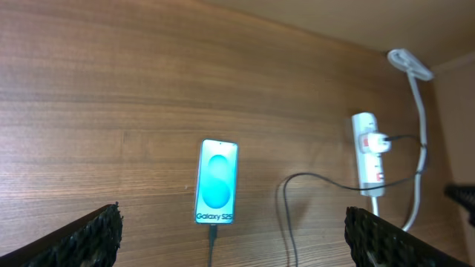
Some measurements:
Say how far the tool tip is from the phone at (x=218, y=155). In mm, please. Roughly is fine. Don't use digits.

Three hundred forty-eight millimetres.

